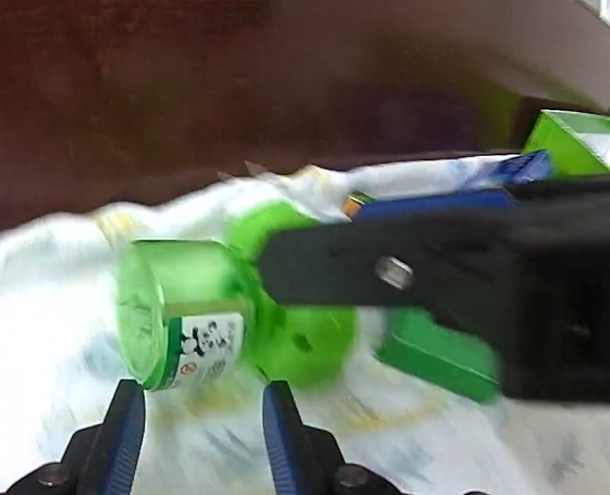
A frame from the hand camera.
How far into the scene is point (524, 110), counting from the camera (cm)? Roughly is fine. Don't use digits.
Thirty-two centimetres.
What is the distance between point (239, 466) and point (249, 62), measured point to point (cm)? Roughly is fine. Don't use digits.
Sixteen centimetres.
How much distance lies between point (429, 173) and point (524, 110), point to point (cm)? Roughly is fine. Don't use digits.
Thirteen centimetres.
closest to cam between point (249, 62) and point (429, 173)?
Point (249, 62).
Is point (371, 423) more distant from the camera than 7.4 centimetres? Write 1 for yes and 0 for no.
1
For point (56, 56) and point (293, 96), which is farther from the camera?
Point (293, 96).
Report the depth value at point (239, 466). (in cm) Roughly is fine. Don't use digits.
Fourteen centimetres.
